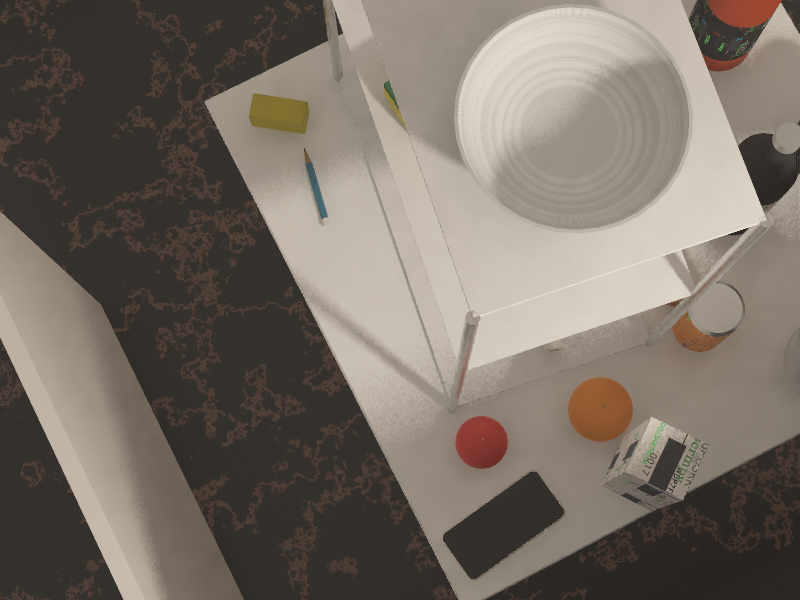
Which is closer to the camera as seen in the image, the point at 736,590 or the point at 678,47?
the point at 678,47

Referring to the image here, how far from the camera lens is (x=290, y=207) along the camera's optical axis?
1934 mm

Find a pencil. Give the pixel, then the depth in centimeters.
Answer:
(316, 190), 192.8 centimeters

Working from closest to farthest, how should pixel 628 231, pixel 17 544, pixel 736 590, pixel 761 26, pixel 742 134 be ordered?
pixel 628 231
pixel 761 26
pixel 742 134
pixel 736 590
pixel 17 544

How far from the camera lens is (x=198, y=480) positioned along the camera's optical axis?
2.598 m

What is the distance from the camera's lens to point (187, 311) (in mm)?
2652

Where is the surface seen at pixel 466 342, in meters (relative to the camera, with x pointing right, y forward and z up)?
(0.058, 1.350, -0.037)

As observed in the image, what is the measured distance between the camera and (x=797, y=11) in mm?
2745

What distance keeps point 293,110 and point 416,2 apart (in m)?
0.619

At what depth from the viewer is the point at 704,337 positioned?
5.898 ft

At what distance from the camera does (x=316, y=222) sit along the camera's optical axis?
6.331 feet

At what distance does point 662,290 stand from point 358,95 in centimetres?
55.0

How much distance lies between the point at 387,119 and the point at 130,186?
116.7 centimetres

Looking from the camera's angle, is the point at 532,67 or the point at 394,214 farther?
the point at 394,214

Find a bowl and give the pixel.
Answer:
[573,118]

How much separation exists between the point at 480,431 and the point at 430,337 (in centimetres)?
14.3

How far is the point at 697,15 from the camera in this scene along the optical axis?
6.142 ft

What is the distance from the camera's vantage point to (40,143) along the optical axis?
2710 mm

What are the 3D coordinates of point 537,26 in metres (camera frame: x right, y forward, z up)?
(0.114, 1.274, 0.226)
